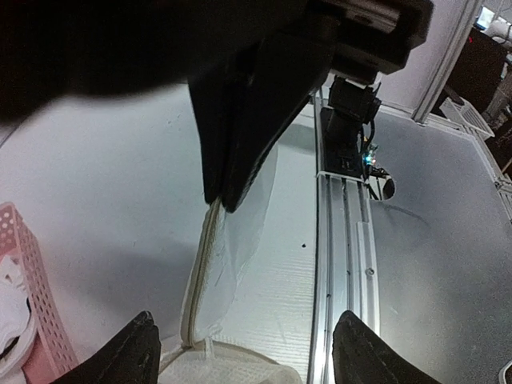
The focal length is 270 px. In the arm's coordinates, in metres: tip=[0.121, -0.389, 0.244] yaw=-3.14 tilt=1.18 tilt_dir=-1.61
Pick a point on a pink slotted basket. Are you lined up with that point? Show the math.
Pink slotted basket: pixel (52, 351)
Where the gripper would land if lowered straight down: (230, 368)
Offset right in the picture ≈ -0.184 m
Offset up in the picture ≈ -0.019 m, ignoring height (the point only appears above the landing spot because of the viewpoint)
Picture right, in the arm's axes = (cos(yaw), sin(yaw)) = (cos(-3.14), sin(-3.14)) = (-1.000, -0.002)
Picture up, in the arm's axes = (-sin(yaw), cos(yaw)) = (0.002, -1.000)
Move = offset right × picture right + offset up × picture up = -0.184 × (-1.000, -0.002) + (-0.019) × (0.002, -1.000) = (0.184, 0.019) m
New position = tip + move = (0.121, -0.389) + (0.184, 0.019) = (0.305, -0.370) m
Length of the move = √(0.184² + 0.019²) = 0.185 m
Lined up (within 0.02 m)? 0.185 ≥ 0.02, so no
